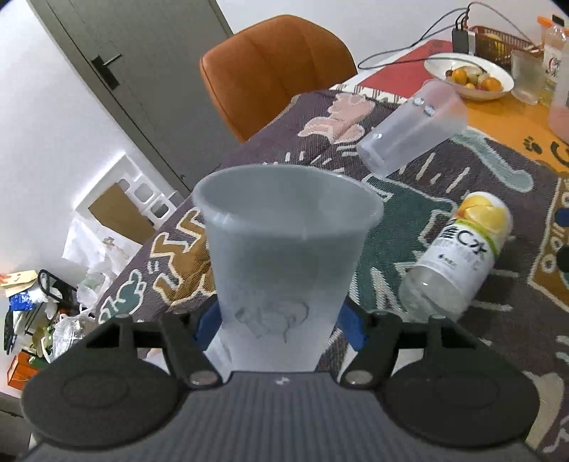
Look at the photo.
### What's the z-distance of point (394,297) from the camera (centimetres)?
23.4

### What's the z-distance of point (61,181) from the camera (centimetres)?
107.8

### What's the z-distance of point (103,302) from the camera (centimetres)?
38.7

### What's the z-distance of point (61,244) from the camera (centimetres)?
121.9

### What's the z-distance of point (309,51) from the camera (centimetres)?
65.3

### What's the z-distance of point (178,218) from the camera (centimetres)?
41.8

